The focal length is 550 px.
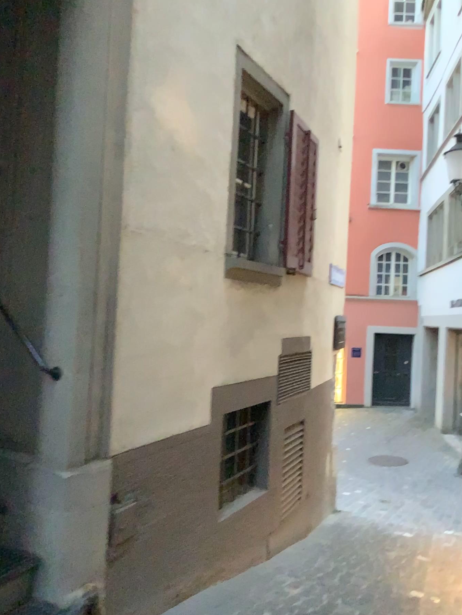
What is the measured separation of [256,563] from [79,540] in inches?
87.7

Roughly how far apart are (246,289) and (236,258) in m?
0.27

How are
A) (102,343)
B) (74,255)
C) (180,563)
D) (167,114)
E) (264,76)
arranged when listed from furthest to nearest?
1. (264,76)
2. (180,563)
3. (167,114)
4. (102,343)
5. (74,255)

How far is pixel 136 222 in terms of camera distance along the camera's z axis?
272 cm

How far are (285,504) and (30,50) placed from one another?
3.88 meters

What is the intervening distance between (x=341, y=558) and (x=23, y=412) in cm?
336

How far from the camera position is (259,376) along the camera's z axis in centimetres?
409

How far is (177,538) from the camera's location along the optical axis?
10.4 feet

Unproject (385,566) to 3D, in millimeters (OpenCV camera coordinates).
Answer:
(1310, 2196, 4670)

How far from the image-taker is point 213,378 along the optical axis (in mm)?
3483

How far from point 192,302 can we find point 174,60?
1.33 metres

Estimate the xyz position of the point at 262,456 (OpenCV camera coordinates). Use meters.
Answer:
(0.24, 1.14, 4.22)

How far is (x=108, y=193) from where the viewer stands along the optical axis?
2508mm

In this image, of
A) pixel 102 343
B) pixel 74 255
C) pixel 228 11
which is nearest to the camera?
pixel 74 255

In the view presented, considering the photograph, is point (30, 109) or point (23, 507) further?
point (30, 109)

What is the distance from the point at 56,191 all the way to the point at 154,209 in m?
0.57

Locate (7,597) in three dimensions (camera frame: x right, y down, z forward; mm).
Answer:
(-926, 1203, 2277)

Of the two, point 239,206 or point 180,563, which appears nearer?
point 180,563

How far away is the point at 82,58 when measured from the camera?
241 cm

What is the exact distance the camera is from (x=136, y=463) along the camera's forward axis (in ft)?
9.12

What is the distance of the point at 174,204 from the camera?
300 centimetres

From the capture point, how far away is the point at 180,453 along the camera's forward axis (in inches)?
124

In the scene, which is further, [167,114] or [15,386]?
[167,114]
